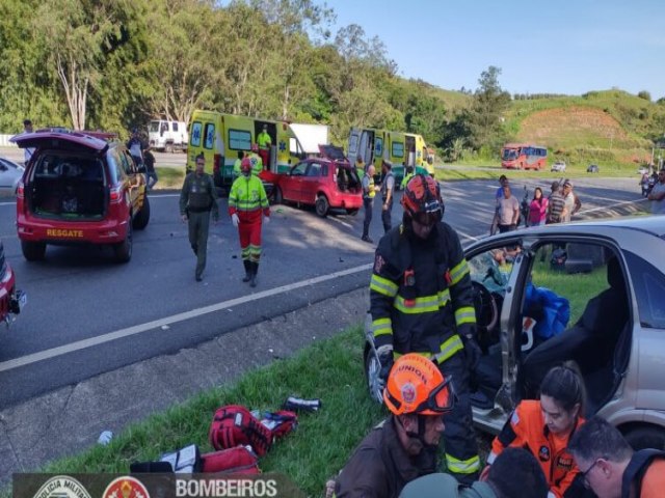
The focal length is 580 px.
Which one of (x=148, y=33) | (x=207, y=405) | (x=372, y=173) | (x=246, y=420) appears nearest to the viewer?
(x=246, y=420)

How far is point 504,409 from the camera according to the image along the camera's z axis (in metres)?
3.91

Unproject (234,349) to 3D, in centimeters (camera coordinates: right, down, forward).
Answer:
(-107, 109, 629)

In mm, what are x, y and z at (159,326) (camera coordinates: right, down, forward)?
(-2005, 897, 6691)

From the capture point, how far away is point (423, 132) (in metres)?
69.0

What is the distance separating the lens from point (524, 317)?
15.4ft

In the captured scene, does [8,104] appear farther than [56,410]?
Yes

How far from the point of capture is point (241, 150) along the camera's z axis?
1791cm

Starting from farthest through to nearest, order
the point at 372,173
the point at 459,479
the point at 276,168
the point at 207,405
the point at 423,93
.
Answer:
the point at 423,93
the point at 276,168
the point at 372,173
the point at 207,405
the point at 459,479

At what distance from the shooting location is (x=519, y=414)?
10.3 feet

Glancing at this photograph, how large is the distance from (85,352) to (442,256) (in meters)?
4.01

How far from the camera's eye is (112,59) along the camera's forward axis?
36.0m

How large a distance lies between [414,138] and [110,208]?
21.1m

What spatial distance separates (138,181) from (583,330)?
9472 millimetres

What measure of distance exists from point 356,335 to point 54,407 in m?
3.17

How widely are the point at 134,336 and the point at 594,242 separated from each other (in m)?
4.83

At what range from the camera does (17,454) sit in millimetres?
4254

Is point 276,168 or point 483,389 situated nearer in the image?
point 483,389

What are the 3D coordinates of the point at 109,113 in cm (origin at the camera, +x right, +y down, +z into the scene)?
(-1521, -926, 3941)

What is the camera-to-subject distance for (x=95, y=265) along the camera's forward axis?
30.8ft

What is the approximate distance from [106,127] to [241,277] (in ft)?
114

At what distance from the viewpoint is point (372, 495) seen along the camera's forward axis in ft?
7.09

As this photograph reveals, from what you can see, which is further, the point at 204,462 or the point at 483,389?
the point at 483,389
